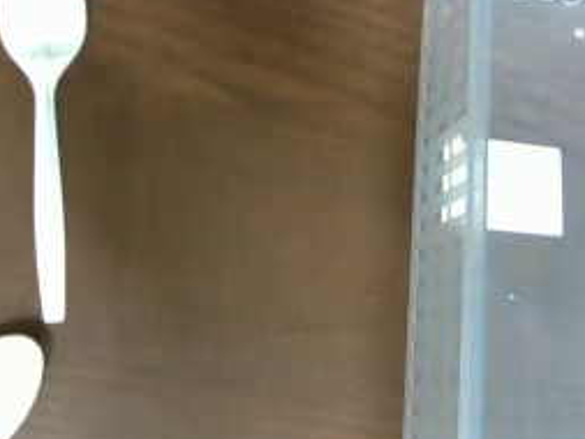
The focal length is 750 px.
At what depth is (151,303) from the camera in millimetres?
327

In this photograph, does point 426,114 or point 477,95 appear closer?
point 477,95

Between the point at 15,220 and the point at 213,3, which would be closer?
the point at 15,220

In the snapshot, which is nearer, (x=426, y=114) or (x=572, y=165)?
(x=426, y=114)

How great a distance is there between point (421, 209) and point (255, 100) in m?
0.093

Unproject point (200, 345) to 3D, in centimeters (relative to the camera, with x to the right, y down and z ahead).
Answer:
(-4.0, 5.4, 32.9)

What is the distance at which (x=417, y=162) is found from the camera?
1.182 feet

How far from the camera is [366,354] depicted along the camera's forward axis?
0.345 metres

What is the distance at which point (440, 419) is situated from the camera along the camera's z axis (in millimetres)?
284

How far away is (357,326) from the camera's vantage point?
0.346 meters

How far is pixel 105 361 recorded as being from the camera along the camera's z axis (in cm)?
31.9

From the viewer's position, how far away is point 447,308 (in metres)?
0.290

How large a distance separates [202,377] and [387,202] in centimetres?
11.8

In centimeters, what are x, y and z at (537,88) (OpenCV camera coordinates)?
(12.7, -6.8, 38.5)

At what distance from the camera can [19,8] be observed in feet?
1.082

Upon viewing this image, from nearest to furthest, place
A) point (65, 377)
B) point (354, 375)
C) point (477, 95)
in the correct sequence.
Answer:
1. point (477, 95)
2. point (65, 377)
3. point (354, 375)

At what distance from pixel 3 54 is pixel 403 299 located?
0.697 ft

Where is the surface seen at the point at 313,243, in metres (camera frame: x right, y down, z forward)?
(0.010, 0.011, 0.348)

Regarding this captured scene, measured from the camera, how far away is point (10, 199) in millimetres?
321

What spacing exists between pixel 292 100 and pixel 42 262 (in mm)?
135

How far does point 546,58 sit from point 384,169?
0.111 m

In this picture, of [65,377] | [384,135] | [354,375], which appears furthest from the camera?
[384,135]

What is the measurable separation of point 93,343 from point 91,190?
0.215ft
